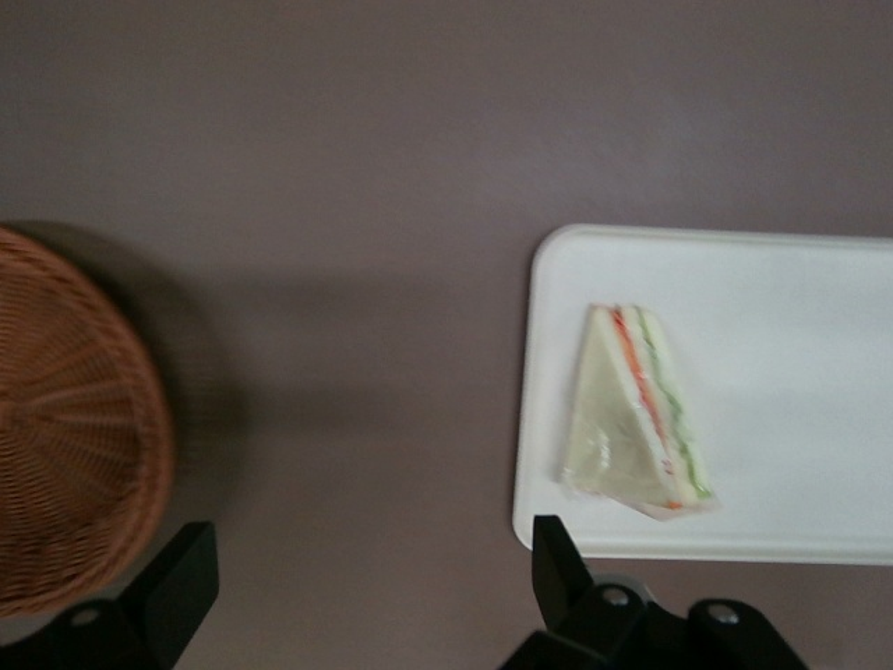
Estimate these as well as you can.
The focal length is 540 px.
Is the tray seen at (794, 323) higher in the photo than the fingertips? Yes.
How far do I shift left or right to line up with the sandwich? Something like 6.3 in right.
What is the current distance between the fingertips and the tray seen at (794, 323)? The tray is 15.1 in away.
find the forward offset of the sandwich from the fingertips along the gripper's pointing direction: I'd say 10.2 in.
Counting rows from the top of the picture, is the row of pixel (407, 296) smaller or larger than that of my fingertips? The row number is smaller for pixel (407, 296).
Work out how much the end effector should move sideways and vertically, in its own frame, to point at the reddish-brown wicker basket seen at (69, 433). It's 10.9 in left and 2.2 in down.
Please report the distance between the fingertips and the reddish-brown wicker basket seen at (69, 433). 14.6 in from the fingertips.
